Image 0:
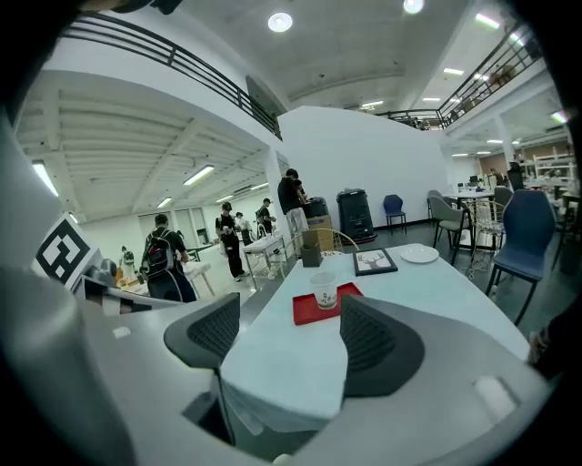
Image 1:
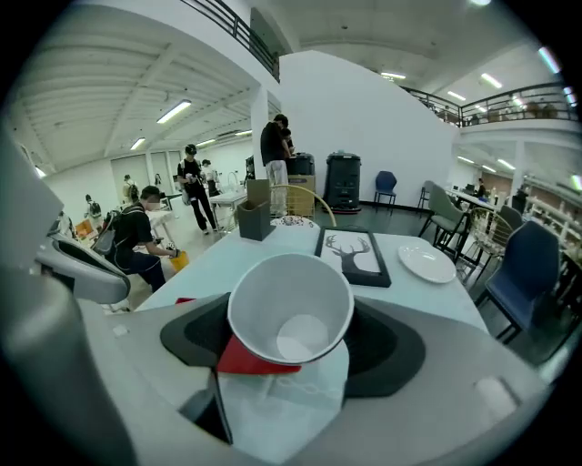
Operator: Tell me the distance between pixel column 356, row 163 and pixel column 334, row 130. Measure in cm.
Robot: 101 cm
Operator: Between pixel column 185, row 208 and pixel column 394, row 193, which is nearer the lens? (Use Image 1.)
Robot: pixel column 394, row 193
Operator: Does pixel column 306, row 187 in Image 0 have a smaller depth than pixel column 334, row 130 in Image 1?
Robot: no
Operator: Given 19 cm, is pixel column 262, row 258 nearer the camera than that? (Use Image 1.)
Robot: no
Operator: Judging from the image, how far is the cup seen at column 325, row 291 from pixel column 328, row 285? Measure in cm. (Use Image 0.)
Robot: 2 cm
